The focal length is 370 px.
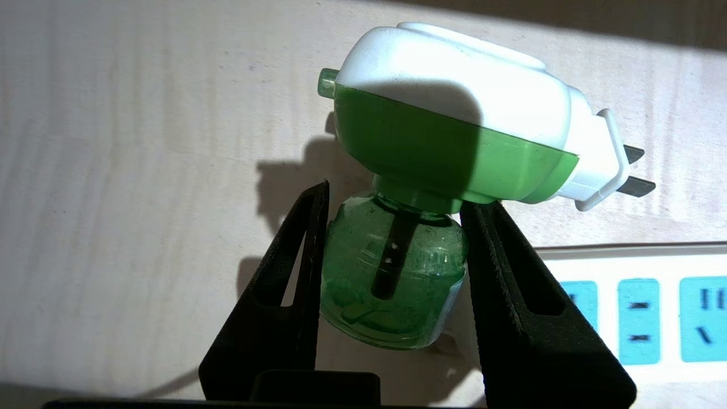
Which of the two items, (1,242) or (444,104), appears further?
(1,242)

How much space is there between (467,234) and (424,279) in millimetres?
21

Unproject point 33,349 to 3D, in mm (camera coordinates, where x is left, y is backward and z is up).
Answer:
(148, -163, -63)

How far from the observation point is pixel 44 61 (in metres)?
0.165

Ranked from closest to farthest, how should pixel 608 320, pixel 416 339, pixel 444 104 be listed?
pixel 444 104 < pixel 416 339 < pixel 608 320

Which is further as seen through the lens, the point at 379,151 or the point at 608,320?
the point at 608,320

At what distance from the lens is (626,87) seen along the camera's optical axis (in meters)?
0.169

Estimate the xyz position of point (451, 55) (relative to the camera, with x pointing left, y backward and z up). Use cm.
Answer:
(-2.1, -8.9, 3.7)

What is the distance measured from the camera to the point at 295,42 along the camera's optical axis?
0.542ft

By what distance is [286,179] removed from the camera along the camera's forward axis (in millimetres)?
166

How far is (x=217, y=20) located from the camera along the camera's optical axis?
0.540 ft

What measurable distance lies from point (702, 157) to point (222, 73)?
225 mm

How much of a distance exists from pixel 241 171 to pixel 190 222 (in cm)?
3.2

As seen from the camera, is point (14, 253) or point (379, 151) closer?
point (379, 151)

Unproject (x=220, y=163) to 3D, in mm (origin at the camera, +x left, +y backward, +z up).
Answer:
(65, -165, 20)

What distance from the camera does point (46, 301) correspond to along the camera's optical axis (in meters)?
0.163

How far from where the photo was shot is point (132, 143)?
0.542 ft

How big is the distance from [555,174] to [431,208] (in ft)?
0.109

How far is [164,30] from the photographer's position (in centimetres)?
16.4

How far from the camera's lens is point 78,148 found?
165mm

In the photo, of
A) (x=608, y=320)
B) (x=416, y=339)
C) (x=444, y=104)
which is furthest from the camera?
(x=608, y=320)

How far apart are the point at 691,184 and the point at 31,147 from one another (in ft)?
0.995

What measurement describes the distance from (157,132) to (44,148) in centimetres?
5.2
